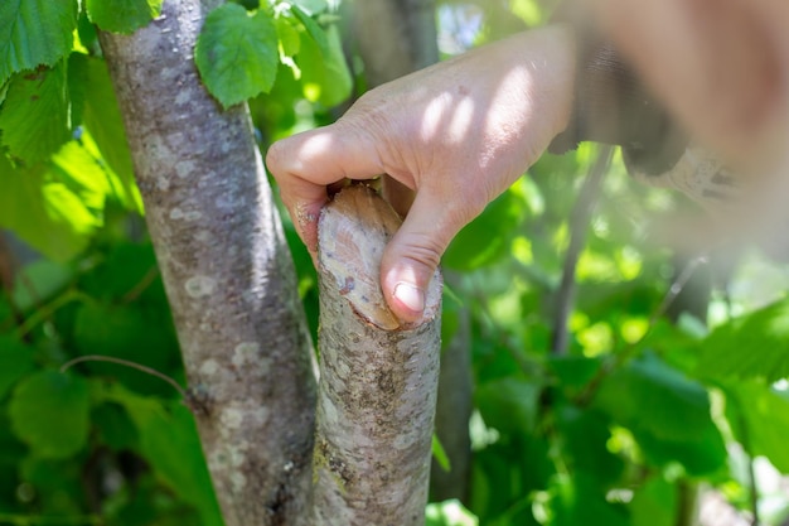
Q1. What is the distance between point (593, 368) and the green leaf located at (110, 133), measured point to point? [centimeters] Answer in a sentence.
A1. The green leaf located at (110, 133) lies at a distance from point (593, 368) of about 34.3 cm.

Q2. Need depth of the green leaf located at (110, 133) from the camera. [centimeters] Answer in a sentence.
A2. The scene depth at the green leaf located at (110, 133) is 56.8 cm.

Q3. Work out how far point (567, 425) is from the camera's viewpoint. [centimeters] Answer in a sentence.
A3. The camera's distance to point (567, 425) comes out to 73.8 cm.

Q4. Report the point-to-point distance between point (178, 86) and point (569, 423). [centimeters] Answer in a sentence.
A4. The distance of point (178, 86) from point (569, 423) is about 35.1 cm.

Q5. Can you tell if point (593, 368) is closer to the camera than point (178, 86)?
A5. No

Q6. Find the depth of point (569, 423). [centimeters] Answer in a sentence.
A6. The picture puts point (569, 423) at a depth of 73.9 cm.

